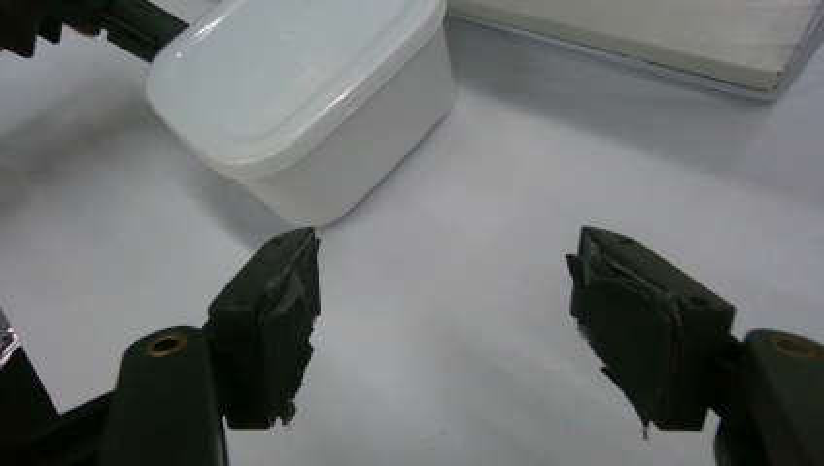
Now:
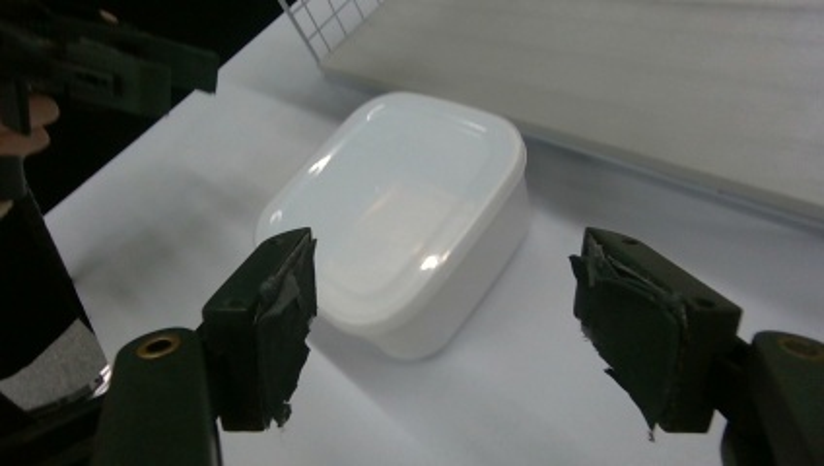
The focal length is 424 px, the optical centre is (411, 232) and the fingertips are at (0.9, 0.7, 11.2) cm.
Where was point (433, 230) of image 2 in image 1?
[333, 74]
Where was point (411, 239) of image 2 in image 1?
[306, 84]
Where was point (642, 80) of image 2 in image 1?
out of view
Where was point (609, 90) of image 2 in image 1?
out of view
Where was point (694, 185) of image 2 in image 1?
[619, 58]
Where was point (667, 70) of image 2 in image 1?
out of view
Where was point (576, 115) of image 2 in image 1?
out of view
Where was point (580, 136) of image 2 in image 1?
[507, 10]
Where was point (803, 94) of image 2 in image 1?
out of view
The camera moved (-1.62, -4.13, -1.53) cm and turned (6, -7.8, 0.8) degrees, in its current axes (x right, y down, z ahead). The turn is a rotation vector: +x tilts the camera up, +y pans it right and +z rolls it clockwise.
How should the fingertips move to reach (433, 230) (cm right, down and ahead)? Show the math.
Match in image 1: (333, 74)
Lens distortion: small
With the camera's turn undone = (333, 74) rotated by (-6, 7.8, -0.8) degrees = (391, 126)
Parallax in y = 126 - 230 = -104 px
Pixels from centre = 126 - 232 = -106 px
Depth = (focal length * move down - pixels from centre * move ahead) / parallax = (424 * (-4.13) - (-106) * (-1.53)) / (-104) = (-1751.12 - 162.18) / (-104) = -1913.3 / (-104) = 18.4 cm
Right of the camera = (x - centre x) * depth / focal length = (433 - 411) * 18.4 / 424 = 1.0 cm
Down from the camera = (y - centre y) * depth / focal length = (230 - 232) * 18.4 / 424 = -0.1 cm
From the fingertips = (right, down, depth) - fingertips = (1.0, -0.1, 18.4) - (0.9, 0.7, 11.2) = (0.1, -0.8, 7.2) cm
Between the fingers? no
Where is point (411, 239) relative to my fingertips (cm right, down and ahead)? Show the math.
Match in image 1: (306, 84)
Lens distortion: small
With the camera's turn undone = (306, 84) rotated by (-6, 7.8, -0.8) degrees = (366, 136)
Parallax in y = 136 - 239 = -103 px
Pixels from centre = 136 - 232 = -96 px
Depth = (focal length * move down - pixels from centre * move ahead) / parallax = (424 * (-4.13) - (-96) * (-1.53)) / (-103) = (-1751.12 - 146.88) / (-103) = -1898 / (-103) = 18.4 cm
Right of the camera = (x - centre x) * depth / focal length = (411 - 411) * 18.4 / 424 = 0.0 cm
Down from the camera = (y - centre y) * depth / focal length = (239 - 232) * 18.4 / 424 = 0.3 cm
From the fingertips = (right, down, depth) - fingertips = (0.0, 0.3, 18.4) - (0.9, 0.7, 11.2) = (-0.9, -0.4, 7.2) cm
Between the fingers? no
